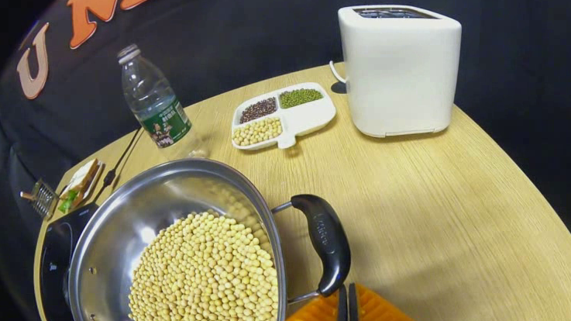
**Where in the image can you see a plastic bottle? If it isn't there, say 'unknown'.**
(x=153, y=99)

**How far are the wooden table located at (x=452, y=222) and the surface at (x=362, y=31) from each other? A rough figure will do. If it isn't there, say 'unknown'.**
about 8 in

